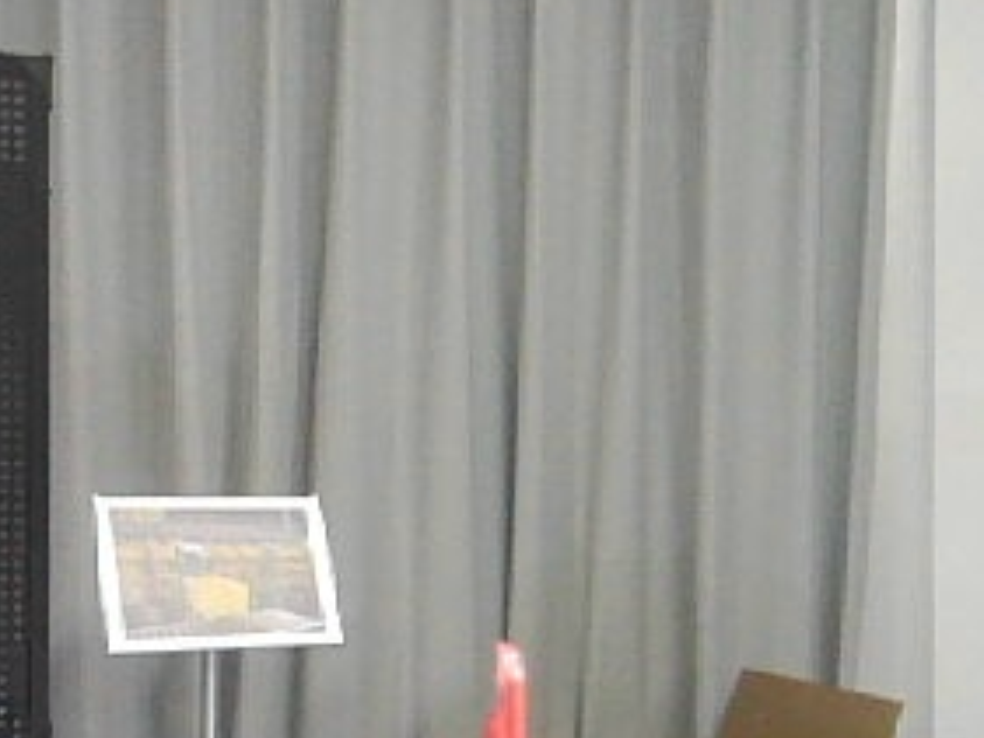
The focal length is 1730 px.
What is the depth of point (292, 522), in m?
2.207
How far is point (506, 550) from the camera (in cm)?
280.2
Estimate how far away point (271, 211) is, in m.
2.592
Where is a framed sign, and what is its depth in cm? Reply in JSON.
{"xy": [208, 571], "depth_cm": 212.2}
